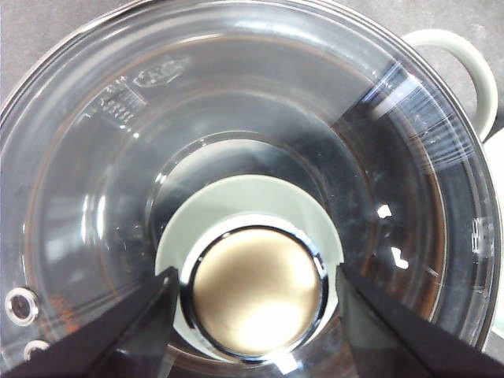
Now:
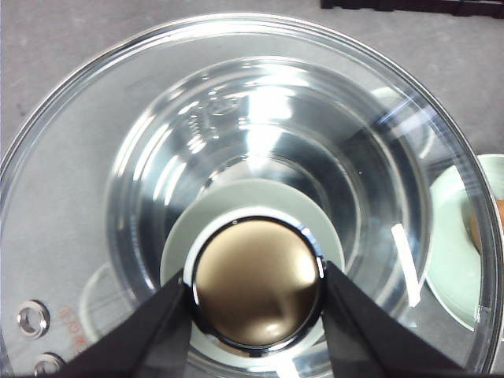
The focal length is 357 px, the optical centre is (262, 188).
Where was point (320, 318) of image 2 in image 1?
on the gripper
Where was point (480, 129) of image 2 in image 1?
out of view
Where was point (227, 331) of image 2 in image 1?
moved
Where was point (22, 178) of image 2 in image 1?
out of view
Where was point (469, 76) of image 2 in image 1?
out of view
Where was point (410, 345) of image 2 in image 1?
on the gripper
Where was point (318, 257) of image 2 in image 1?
moved
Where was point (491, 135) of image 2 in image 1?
out of view
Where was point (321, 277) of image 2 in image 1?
on the gripper
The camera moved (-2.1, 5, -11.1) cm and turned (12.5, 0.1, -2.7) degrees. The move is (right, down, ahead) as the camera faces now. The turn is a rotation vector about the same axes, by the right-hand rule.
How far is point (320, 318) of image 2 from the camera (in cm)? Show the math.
In image 1: it moves with the camera, so can't triangulate
Estimated depth ≈ 10.9 cm
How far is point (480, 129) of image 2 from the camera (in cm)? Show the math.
In image 1: out of view, so can't triangulate
Estimated depth ≈ 44.2 cm
